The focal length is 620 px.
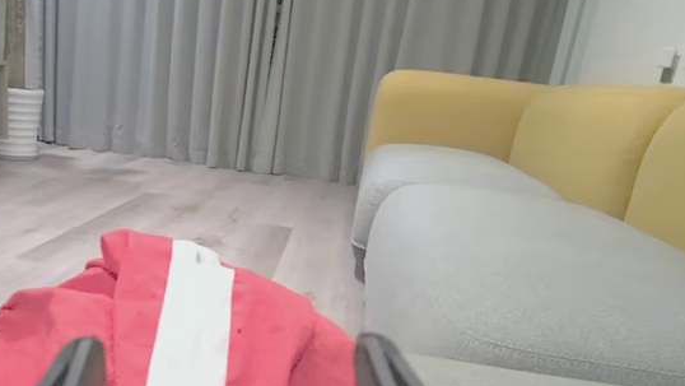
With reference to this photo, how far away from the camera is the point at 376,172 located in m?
2.067

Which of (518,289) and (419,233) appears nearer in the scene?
(518,289)

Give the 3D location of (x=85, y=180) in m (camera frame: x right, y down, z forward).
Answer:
(-1.174, -0.073, 2.773)

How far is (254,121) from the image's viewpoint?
12.315ft

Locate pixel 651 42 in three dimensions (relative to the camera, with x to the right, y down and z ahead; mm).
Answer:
(1086, -519, 2565)

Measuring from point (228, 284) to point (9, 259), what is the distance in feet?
5.148

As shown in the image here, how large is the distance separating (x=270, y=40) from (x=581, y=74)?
1595mm

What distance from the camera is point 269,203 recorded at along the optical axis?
2.911m

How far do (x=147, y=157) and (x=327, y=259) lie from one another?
6.716 ft

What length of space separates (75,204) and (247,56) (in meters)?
1.676

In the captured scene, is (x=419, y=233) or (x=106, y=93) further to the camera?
(x=106, y=93)

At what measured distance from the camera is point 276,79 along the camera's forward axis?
3.719 m

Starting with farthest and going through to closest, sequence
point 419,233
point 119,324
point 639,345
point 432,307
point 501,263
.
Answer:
point 419,233
point 501,263
point 432,307
point 639,345
point 119,324

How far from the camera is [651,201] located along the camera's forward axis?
5.285ft

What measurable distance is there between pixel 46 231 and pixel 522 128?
193.3 centimetres

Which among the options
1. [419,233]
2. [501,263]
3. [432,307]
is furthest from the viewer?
[419,233]

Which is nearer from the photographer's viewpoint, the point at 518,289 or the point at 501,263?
the point at 518,289

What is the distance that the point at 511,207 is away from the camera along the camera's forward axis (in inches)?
53.98

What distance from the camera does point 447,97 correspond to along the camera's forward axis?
114.04 inches

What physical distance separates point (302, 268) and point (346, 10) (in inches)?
82.94

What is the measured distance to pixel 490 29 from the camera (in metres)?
3.694

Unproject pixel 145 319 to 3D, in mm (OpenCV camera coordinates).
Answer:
(-91, 58, 276)

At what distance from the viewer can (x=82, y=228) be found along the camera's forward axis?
78.86 inches
